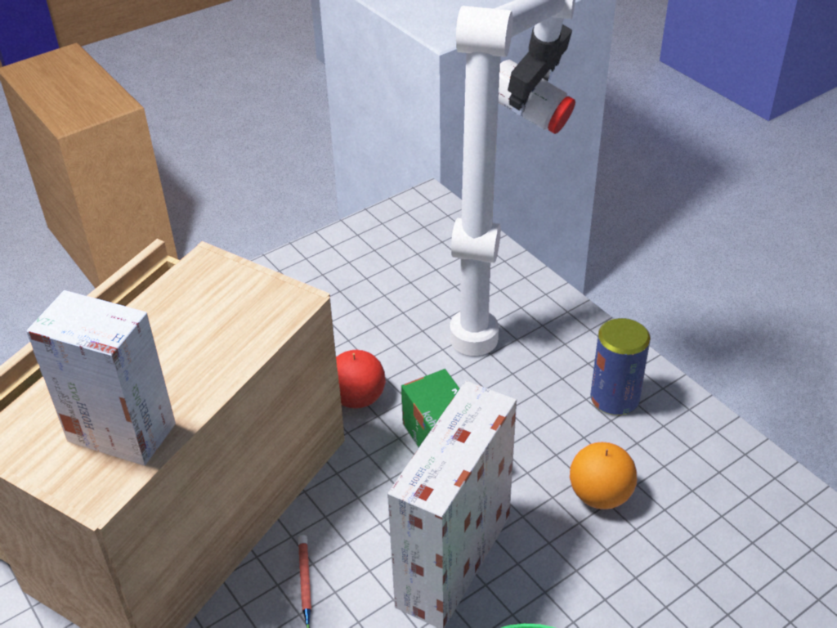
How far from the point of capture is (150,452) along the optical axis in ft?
3.492

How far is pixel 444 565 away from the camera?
1122 mm

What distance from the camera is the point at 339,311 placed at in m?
1.592

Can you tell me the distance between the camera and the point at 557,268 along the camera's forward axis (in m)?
2.689

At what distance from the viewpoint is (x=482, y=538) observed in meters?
1.231

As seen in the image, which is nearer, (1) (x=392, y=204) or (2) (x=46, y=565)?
(2) (x=46, y=565)

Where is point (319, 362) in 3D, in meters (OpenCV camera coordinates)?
(-0.117, 0.057, 1.270)

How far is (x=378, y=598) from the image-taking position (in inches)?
48.64

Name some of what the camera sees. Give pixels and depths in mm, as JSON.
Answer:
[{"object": "box", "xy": [103, 376], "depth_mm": 982}, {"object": "pen", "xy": [305, 578], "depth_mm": 1244}]

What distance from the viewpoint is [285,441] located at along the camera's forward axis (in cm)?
126.7

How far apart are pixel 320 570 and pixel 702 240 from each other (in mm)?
2024

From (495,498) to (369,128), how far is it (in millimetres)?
1349

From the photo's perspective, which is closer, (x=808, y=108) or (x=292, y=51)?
(x=808, y=108)

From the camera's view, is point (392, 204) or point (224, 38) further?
point (224, 38)

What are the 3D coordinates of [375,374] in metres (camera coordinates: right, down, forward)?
(-0.056, 0.079, 1.413)

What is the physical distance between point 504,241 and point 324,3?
0.907 metres

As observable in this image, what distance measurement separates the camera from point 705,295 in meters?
2.837

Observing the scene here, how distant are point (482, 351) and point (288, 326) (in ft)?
1.273
